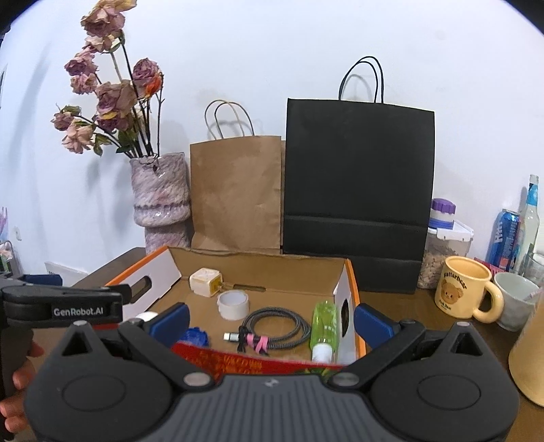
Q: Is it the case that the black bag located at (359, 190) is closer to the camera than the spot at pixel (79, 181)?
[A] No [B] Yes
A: B
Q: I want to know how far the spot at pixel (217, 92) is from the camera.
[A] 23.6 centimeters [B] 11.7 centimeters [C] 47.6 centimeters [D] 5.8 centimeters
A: C
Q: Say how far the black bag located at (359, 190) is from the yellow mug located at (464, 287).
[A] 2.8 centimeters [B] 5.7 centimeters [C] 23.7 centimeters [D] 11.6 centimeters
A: C
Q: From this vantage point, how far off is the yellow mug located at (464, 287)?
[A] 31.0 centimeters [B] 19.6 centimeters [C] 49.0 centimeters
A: A
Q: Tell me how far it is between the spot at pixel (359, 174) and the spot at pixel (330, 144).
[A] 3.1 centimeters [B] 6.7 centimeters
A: B
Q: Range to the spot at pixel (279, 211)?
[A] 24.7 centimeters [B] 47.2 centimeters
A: B
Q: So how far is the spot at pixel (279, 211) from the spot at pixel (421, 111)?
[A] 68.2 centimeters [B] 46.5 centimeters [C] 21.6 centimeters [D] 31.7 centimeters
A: D
